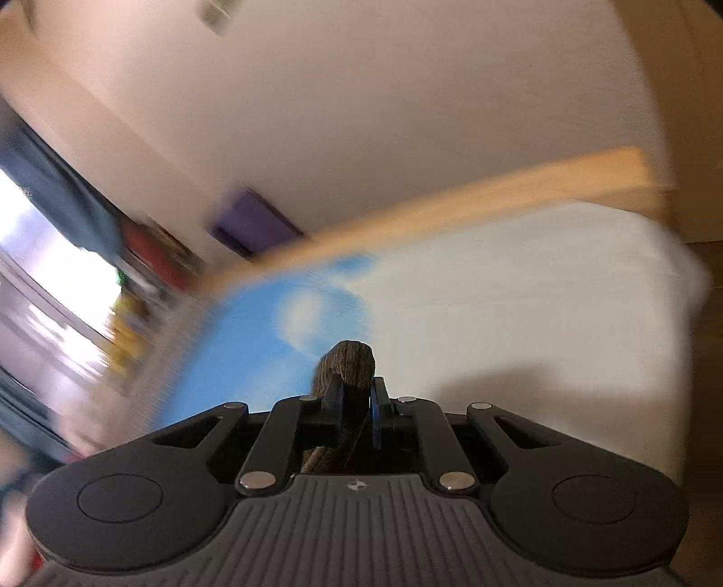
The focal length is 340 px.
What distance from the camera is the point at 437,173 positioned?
853mm

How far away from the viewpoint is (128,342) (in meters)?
1.272

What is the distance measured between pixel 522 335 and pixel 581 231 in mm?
131

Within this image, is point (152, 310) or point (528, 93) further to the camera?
point (152, 310)

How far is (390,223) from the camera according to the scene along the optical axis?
1.764 ft

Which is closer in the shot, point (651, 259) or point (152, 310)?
point (651, 259)

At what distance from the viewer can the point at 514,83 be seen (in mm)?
538

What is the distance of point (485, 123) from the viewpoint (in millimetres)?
657

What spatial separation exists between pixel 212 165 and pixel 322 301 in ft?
3.038

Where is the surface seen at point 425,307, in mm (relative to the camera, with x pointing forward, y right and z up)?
(426, 82, -7)

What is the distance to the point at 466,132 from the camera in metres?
0.703

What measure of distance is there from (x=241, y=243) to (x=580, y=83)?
46.91 inches

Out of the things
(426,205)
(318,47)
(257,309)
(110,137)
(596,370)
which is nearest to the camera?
(596,370)

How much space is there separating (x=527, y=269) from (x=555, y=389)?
0.466ft

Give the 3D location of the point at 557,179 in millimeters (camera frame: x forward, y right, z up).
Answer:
(326, 226, 141)

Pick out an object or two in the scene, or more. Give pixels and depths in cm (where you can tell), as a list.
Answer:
- bright window (45,253)
- pants (348,366)
- purple box (253,221): 121.6 cm

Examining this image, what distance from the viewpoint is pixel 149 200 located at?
1.211 meters

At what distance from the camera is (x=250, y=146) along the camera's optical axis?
1.019 m
